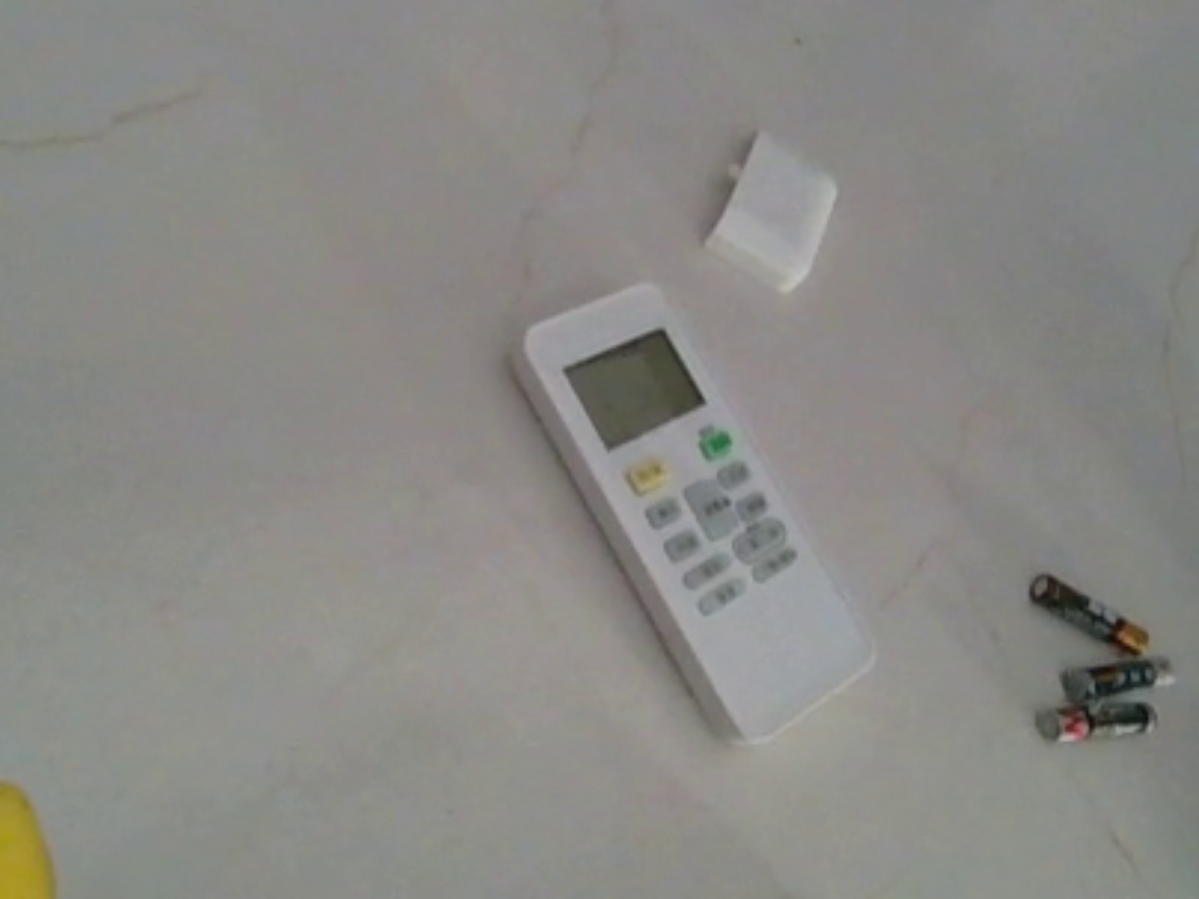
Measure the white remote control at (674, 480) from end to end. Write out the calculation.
True size ≈ 12.8 cm
Edges: (578, 312), (805, 710)
Size in the image = √((805 - 578)² + (710 - 312)²) = 458 px
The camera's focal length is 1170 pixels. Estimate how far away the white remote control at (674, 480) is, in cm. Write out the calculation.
Depth = focal length · true size / size in the image = 1170 · 12.8 / 458 = 32.7 cm
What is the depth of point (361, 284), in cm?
33.1
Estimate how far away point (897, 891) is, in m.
0.33
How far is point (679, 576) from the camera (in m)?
0.32
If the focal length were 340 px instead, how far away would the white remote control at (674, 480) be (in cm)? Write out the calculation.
Depth = focal length · true size / size in the image = 340 · 12.8 / 458 = 9.5 cm
